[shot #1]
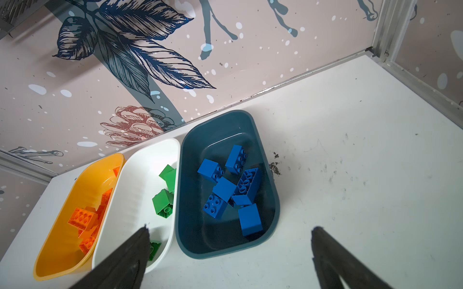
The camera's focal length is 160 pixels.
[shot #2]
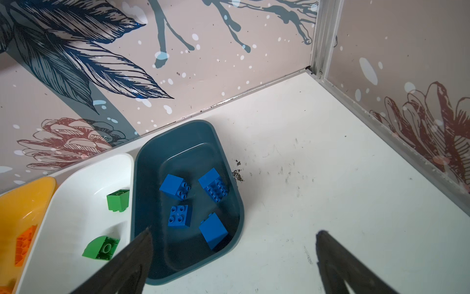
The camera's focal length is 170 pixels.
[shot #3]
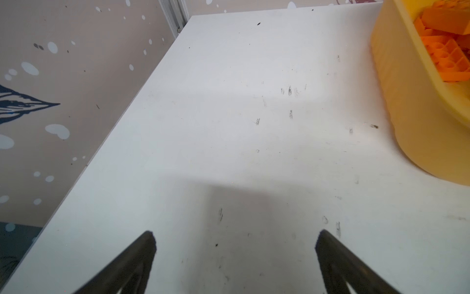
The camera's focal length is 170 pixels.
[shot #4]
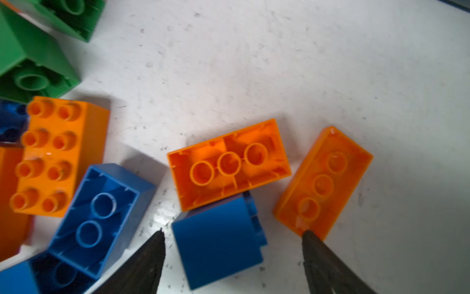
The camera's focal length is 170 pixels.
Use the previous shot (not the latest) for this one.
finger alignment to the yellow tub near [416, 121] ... 0.146 meters to the right, then 0.043 meters up
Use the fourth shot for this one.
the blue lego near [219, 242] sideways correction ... 0.007 meters to the left
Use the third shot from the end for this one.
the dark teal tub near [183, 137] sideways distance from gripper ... 0.108 meters to the left
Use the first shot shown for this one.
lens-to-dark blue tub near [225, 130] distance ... 0.381 meters
